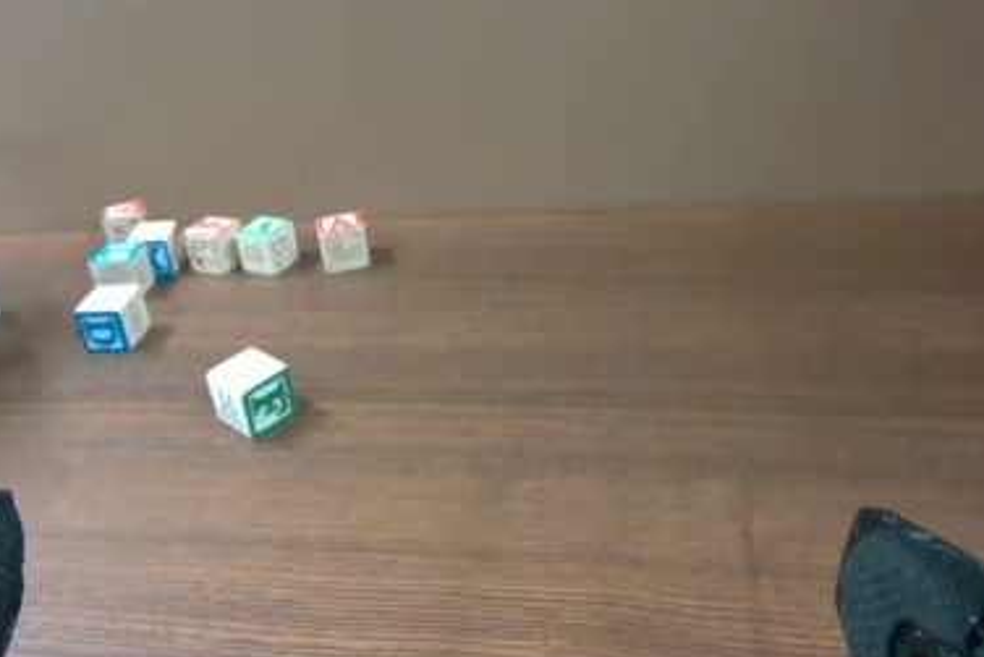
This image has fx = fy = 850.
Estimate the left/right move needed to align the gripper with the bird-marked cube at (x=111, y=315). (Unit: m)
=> Left by 0.193 meters
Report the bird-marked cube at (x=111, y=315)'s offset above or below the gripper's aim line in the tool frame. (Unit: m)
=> Down by 0.180 meters
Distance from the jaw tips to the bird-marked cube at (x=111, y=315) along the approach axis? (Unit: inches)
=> 14.3 inches
